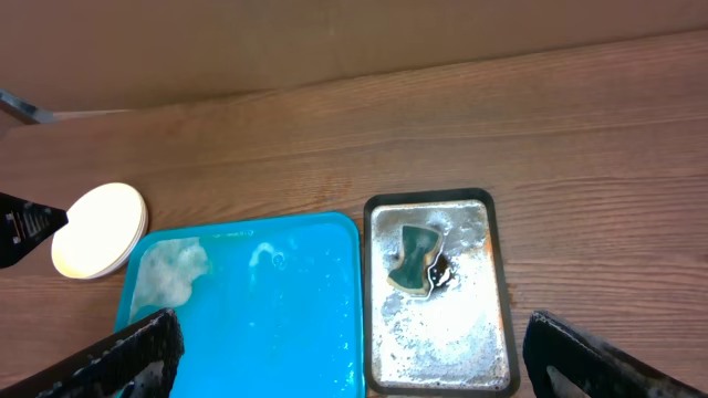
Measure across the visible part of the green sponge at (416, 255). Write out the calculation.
True span ≈ 9.2 cm
Edge pixels: (407, 292), (423, 227)
Apparent span = √((423 - 407)² + (292 - 227)²) = 67 px
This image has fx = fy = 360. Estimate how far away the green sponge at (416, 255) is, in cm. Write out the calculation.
Distance from the camera = focal length · true span / apparent span = 360 · 9.2 / 67 = 49.4 cm
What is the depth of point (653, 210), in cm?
48.6
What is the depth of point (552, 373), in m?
0.08
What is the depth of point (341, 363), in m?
0.49
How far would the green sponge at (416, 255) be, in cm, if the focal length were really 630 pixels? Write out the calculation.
Distance from the camera = focal length · true span / apparent span = 630 · 9.2 / 67 = 86.5 cm
